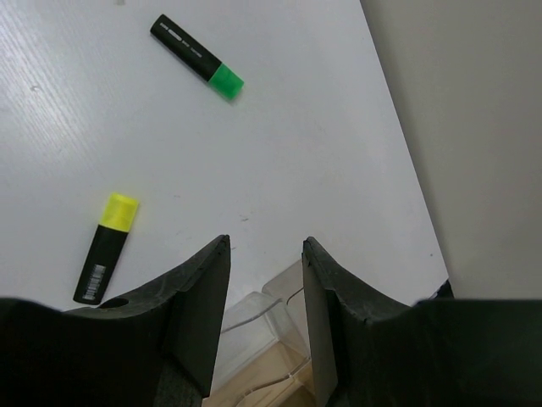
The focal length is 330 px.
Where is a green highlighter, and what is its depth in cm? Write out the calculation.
Location: (196, 58)
Edges: (189, 66), (205, 48)
Size in the image = sqrt((205 - 189)^2 + (66 - 48)^2) = 24 px
Actual size: about 2.5 cm
Depth = focal length * actual size / size in the image = 330 * 2.5 / 24 = 34.4 cm
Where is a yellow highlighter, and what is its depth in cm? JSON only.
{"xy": [106, 248], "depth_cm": 30.5}
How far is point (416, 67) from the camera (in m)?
0.455
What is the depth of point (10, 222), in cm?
28.1
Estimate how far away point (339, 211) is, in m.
0.460
